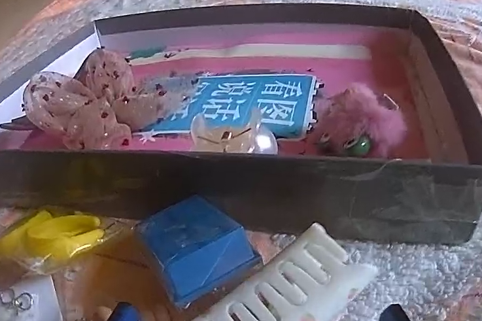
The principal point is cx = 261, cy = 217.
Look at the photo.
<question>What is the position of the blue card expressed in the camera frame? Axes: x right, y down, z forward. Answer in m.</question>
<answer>(-0.022, -0.069, 0.248)</answer>
